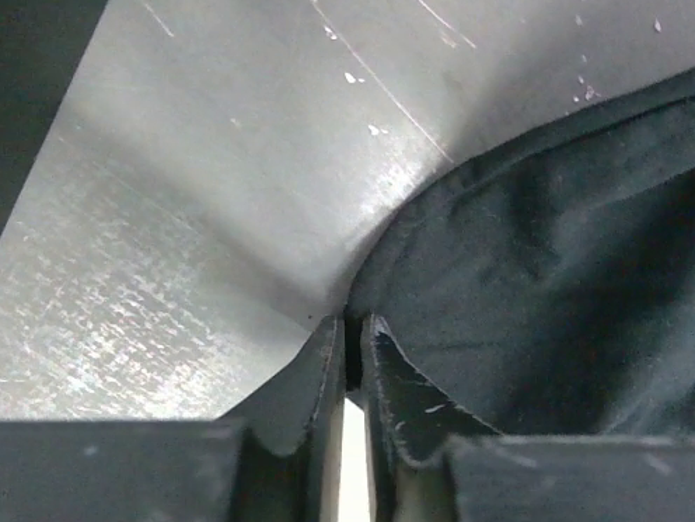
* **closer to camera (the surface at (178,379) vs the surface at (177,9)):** The surface at (177,9)
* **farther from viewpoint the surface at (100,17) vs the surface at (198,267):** The surface at (198,267)
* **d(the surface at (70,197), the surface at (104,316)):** 3.2 cm
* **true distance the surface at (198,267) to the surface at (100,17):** 6.0 cm
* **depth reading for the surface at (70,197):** 12.8 cm
